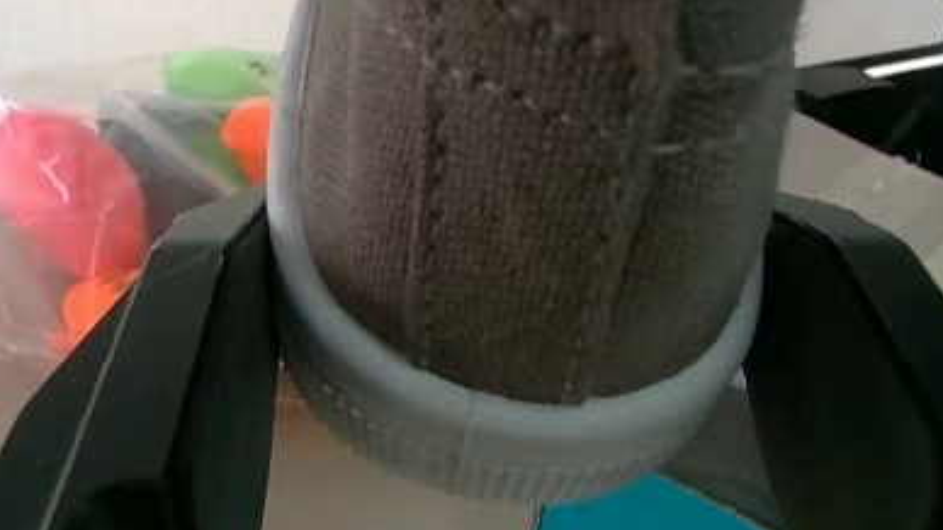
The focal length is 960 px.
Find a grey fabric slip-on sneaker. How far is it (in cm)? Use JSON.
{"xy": [535, 96], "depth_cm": 6.2}
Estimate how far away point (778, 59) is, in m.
0.06
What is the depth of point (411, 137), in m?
0.07
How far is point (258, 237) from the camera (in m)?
0.09
